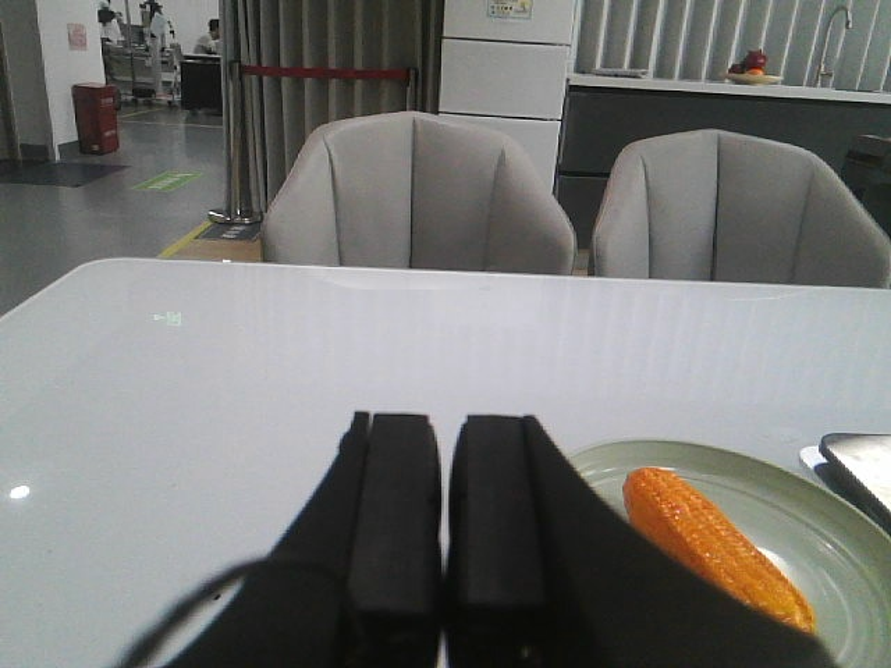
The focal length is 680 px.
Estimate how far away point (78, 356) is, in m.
0.593
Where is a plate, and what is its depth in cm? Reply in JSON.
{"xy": [822, 542], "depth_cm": 39.6}
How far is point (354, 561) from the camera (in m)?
0.079
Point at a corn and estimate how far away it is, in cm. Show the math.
Pixel: (670, 511)
Opposite edges: (626, 477), (813, 627)
Size in the image = sqrt((813 - 626)^2 + (627 - 477)^2) = 240 px
Real size ≈ 12.4 cm
Depth = focal length * real size / size in the image = 680 * 12.4 / 240 = 35.1 cm
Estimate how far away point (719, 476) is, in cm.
44.8
